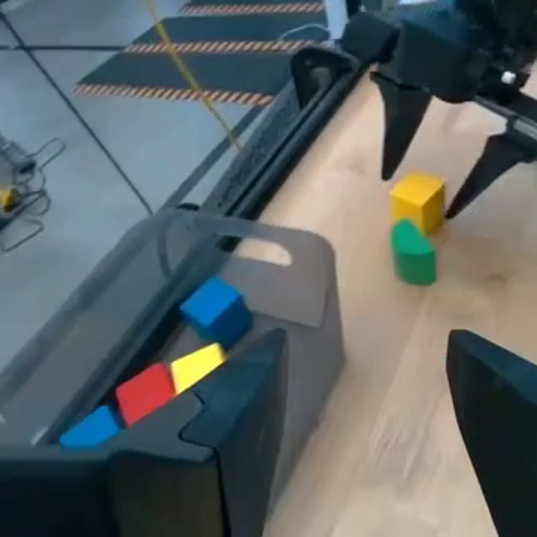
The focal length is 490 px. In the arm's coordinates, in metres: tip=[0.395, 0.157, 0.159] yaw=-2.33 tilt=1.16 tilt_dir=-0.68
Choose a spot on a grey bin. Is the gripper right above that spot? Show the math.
Grey bin: pixel (278, 276)
Where the gripper would land: below the picture
Gap right in the picture ≈ -0.062 m
Gap up in the picture ≈ 0.149 m
Picture right, in the arm's axes = (cos(yaw), sin(yaw)) = (cos(-2.33), sin(-2.33)) = (-0.688, -0.725)
Picture up, in the arm's axes = (-sin(yaw), cos(yaw)) = (0.725, -0.688)
Move = gap right × picture right + gap up × picture up = -0.062 × (-0.688, -0.725) + 0.149 × (0.725, -0.688) = (0.151, -0.058) m
New position = tip + move = (0.395, 0.157) + (0.151, -0.058) = (0.546, 0.099) m
Distance to move = √(0.151² + (-0.058)²) = 0.162 m
Lined up (within 0.02 m)? 0.162 ≥ 0.02, so no
